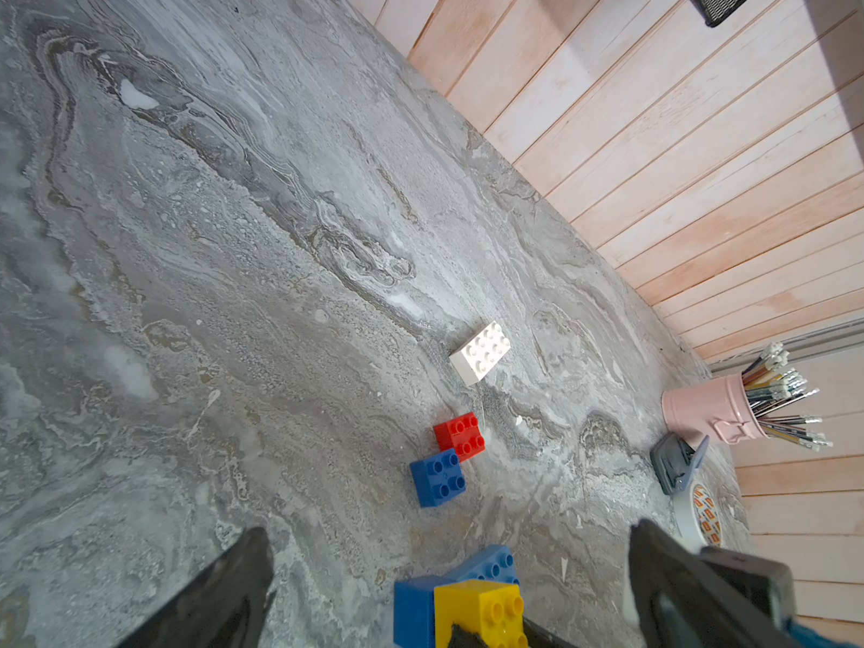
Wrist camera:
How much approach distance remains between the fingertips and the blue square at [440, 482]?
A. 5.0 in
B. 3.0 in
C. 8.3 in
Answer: A
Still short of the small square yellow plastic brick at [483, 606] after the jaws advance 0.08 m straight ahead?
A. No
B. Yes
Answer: A
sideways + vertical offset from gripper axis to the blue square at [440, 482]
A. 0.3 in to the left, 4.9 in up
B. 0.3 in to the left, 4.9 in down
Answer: B
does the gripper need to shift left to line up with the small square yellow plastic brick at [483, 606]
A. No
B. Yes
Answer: A
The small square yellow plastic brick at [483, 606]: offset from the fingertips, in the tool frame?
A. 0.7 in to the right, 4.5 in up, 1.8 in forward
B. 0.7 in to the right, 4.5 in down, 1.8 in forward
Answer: B
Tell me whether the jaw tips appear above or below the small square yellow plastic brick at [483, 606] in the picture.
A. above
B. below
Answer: A
